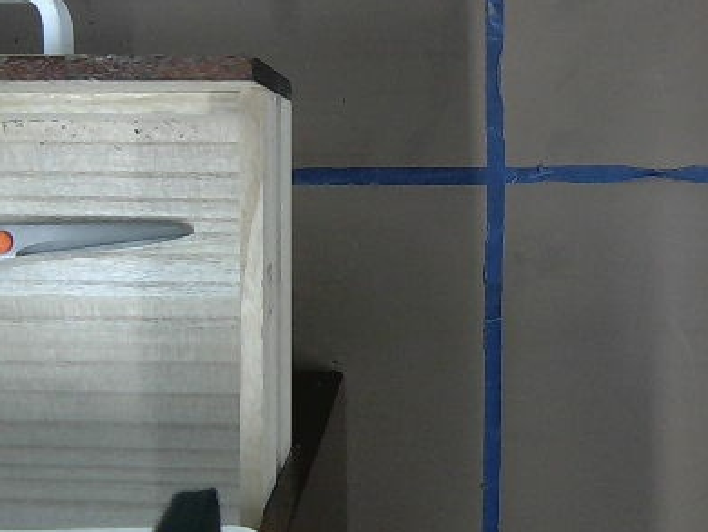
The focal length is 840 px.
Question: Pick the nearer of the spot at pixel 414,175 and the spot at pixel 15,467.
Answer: The spot at pixel 15,467, I think.

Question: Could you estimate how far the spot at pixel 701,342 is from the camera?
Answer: Roughly 0.481m.

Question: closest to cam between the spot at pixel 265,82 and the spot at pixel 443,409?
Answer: That's the spot at pixel 265,82.

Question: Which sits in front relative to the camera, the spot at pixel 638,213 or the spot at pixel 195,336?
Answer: Should be the spot at pixel 195,336.

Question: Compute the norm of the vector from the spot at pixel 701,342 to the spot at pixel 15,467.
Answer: I get 0.364m.

